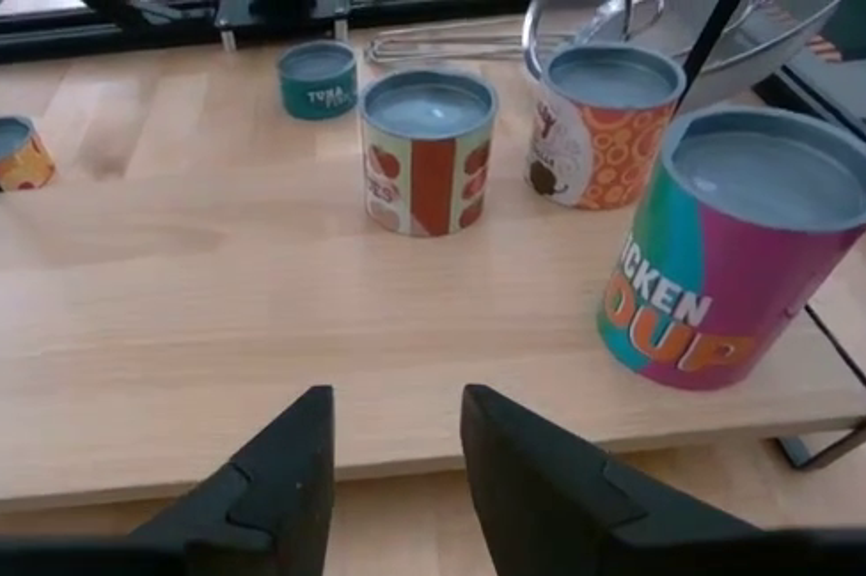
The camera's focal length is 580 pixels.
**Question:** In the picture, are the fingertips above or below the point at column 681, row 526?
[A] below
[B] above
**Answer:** [B]

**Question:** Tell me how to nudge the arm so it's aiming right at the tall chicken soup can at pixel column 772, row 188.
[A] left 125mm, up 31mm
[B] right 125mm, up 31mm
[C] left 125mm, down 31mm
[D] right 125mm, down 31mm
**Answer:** [B]

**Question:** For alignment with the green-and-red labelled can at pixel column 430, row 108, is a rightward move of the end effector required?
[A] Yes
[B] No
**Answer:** [A]

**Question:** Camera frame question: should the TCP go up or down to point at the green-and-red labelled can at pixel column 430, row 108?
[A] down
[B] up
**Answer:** [B]

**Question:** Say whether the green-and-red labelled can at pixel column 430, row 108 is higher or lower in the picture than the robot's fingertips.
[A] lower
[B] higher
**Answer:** [B]

